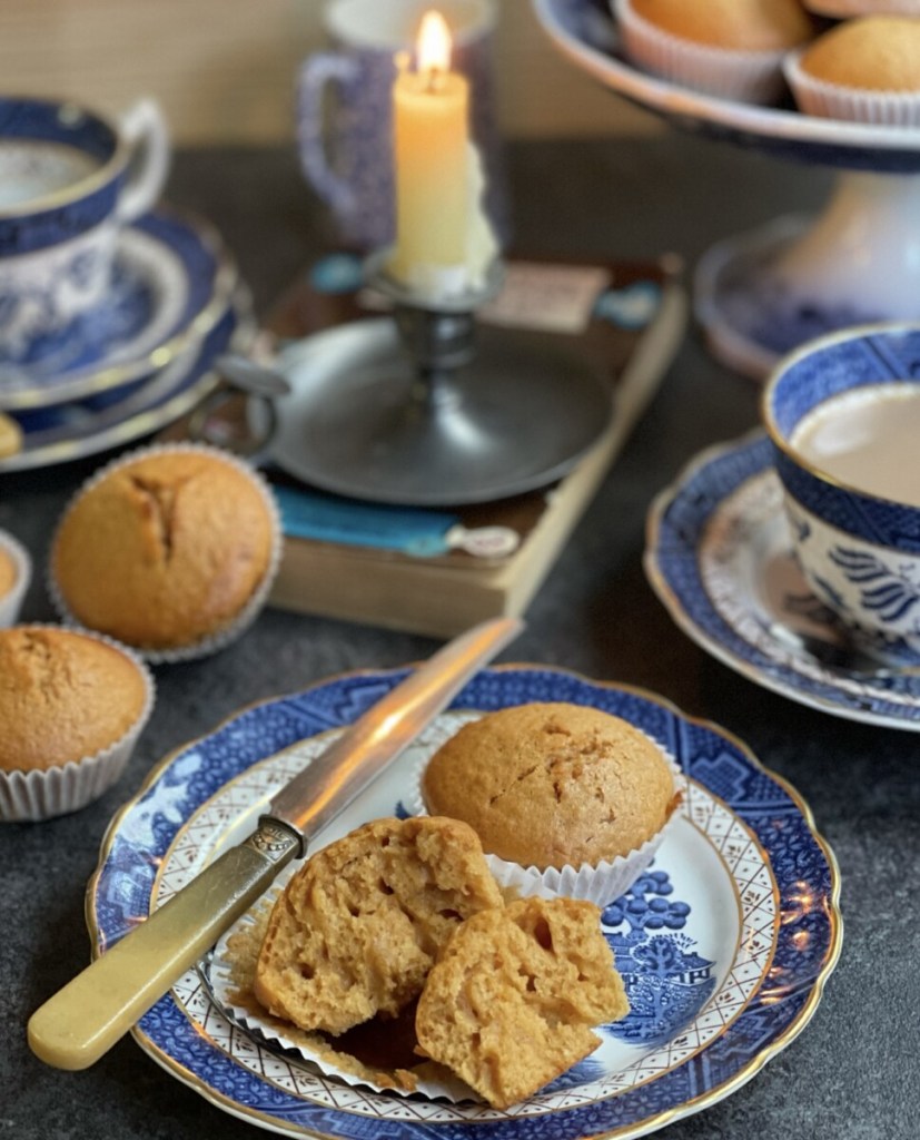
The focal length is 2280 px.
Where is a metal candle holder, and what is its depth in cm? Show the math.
Position in the image: (437, 405)
Opposite edges: (278, 408), (611, 400)
Size in the image = sqrt((611 - 278)^2 + (408 - 400)^2) = 333 px
Physical size: about 12.4 cm
Depth = focal length * physical size / size in the image = 2280 * 12.4 / 333 = 84.9 cm
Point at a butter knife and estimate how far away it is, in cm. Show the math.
Position in the image: (250, 861)
Opposite edges: (42, 1059), (514, 618)
Size in the image = sqrt((514 - 42)^2 + (1059 - 618)^2) = 646 px
Physical size: about 18.1 cm
Depth = focal length * physical size / size in the image = 2280 * 18.1 / 646 = 63.9 cm
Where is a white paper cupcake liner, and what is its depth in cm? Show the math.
Position in the image: (571, 875)
Opposite edges: (406, 807), (650, 862)
Size in the image = sqrt((650 - 406)^2 + (862 - 807)^2) = 250 px
Physical size: about 7.2 cm
Depth = focal length * physical size / size in the image = 2280 * 7.2 / 250 = 65.7 cm
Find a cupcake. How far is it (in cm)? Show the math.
Position in the image: (557, 798)
Opposite edges: (427, 764), (664, 825)
Size in the image = sqrt((664 - 427)^2 + (825 - 764)^2) = 245 px
Physical size: about 7.1 cm
Depth = focal length * physical size / size in the image = 2280 * 7.1 / 245 = 66.1 cm
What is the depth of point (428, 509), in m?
0.82
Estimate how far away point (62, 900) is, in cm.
68.8
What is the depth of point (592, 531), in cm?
84.6
